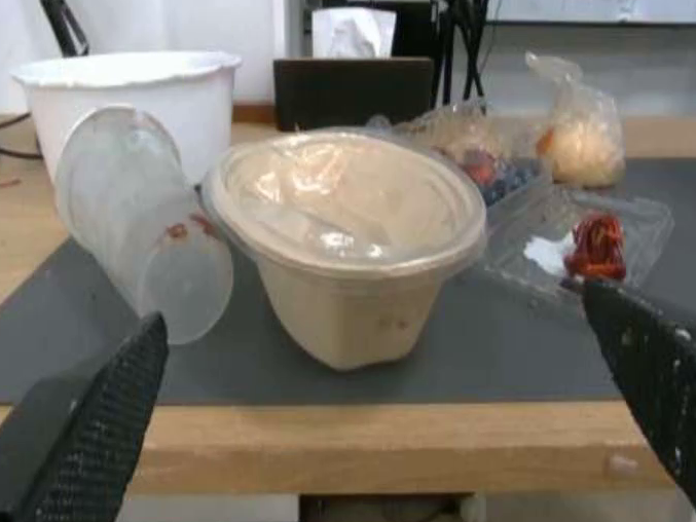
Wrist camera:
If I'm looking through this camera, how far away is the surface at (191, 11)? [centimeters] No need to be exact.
77cm.
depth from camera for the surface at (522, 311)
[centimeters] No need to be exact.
35cm.
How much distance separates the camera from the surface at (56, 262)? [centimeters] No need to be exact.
39cm.
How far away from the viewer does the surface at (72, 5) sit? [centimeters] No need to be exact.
78cm.
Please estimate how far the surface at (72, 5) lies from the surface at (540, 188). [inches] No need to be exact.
29in.
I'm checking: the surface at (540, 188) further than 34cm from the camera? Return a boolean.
True
